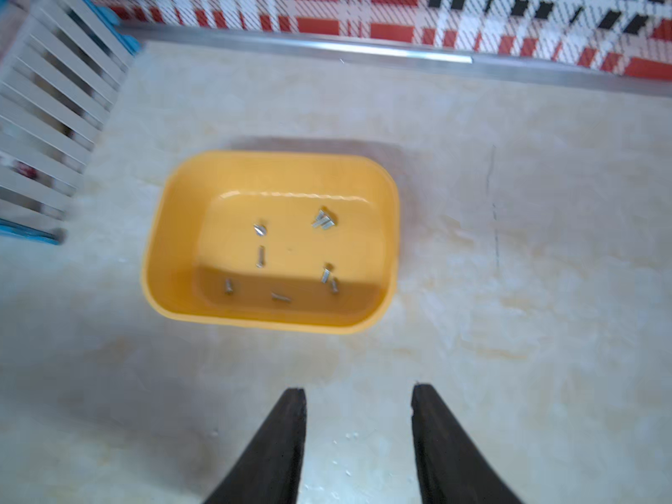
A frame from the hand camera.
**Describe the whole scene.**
A yellow container with several small metal screws in it sits on a pale, stained surface. Part of a white slatted object with blue edges shows at the top left, and a red, white and black checked pattern runs along the top. Two dark gripper fingers reach in from the bottom.

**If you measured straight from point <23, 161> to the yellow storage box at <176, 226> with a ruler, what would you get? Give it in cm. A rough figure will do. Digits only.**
20

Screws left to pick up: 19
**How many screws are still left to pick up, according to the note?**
19 screws

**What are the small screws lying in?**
The yellow container

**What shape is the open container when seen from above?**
It is a rectangle with rounded corners.

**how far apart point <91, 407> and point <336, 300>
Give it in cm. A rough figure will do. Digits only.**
29

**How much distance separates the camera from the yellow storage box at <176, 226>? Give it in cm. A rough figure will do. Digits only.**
32

